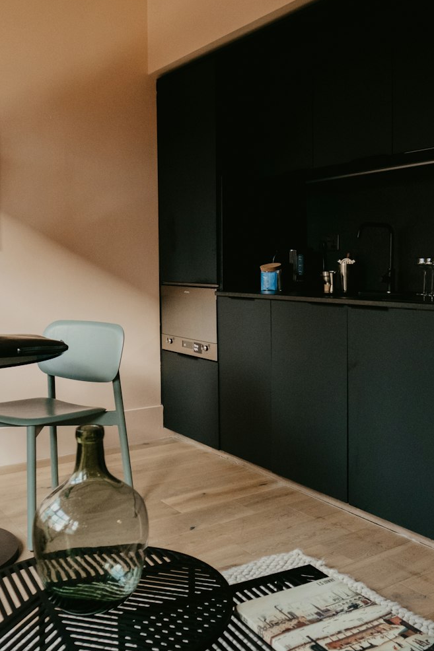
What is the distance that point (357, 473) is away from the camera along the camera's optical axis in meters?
2.79

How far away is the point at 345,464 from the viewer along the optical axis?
2856 millimetres

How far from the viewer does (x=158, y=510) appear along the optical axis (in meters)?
2.95

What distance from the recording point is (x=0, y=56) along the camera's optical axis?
356 cm

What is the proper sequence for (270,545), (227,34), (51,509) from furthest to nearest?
(227,34), (270,545), (51,509)

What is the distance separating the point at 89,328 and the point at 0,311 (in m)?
0.81

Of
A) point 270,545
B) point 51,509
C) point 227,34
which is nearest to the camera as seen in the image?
point 51,509

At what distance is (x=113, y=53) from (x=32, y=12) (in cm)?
49

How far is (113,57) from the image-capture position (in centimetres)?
392

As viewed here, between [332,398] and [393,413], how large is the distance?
351 mm

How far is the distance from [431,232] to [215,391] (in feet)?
4.63

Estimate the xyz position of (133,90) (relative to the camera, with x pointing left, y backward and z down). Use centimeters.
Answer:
(49, -401, -139)

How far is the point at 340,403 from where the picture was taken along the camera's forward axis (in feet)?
9.36

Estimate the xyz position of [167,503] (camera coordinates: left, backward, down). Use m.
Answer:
(0.22, -3.04, 0.78)

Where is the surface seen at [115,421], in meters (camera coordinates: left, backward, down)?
(0.41, -2.79, 0.39)

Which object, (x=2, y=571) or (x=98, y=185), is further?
(x=98, y=185)

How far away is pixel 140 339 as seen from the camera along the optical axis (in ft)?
13.5

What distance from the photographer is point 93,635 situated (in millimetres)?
1098

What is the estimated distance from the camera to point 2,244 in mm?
3619

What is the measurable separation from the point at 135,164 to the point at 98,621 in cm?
324

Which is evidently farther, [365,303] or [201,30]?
[201,30]

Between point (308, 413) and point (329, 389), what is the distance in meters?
0.20
